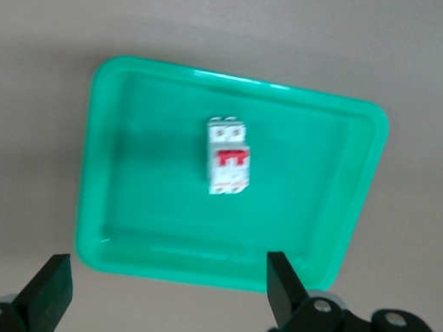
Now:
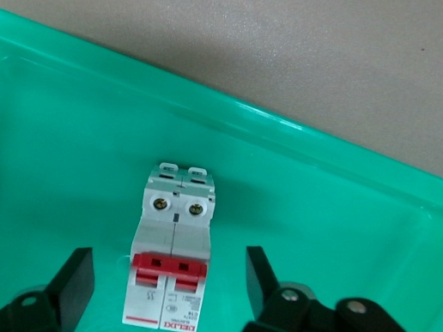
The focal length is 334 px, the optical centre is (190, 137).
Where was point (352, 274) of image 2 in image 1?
[320, 160]
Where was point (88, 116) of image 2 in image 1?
[169, 100]
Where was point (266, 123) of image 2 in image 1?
[261, 86]
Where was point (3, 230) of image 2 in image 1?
[130, 171]
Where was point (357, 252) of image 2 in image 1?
[320, 147]
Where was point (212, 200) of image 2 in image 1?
[244, 126]
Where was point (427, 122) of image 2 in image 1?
[341, 72]
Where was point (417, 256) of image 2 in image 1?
[351, 143]
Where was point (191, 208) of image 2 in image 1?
[234, 132]
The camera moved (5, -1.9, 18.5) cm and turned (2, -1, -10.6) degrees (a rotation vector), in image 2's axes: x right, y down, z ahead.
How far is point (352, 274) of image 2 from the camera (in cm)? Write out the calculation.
In image 1: (320, 160)
Lens distortion: small
Corrected for the turn = (320, 160) rotated by (-2, 1, 10.6) degrees = (320, 196)
Shift in y = 196 - 274 = -78 px
Pixels from centre = 196 - 137 = 59 px
Depth = (focal length * move down - pixels from centre * move ahead) / shift = (334 * (-1.9) - 59 * 18.5) / (-78) = (-634.6 - 1091.5) / (-78) = -1726.1 / (-78) = 22.1 cm
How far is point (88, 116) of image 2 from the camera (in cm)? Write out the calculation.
In image 1: (169, 100)
Lens distortion: small
Corrected for the turn = (169, 100) rotated by (-2, 1, 10.6) degrees = (181, 109)
Shift in x = 181 - 88 = 93 px
Pixels from centre = 181 - 190 = -9 px
Depth = (focal length * move right - pixels from centre * move ahead) / shift = (334 * 5 - (-9) * 18.5) / 93 = (1670 - (-166.5)) / 93 = 1836.5 / 93 = 19.7 cm
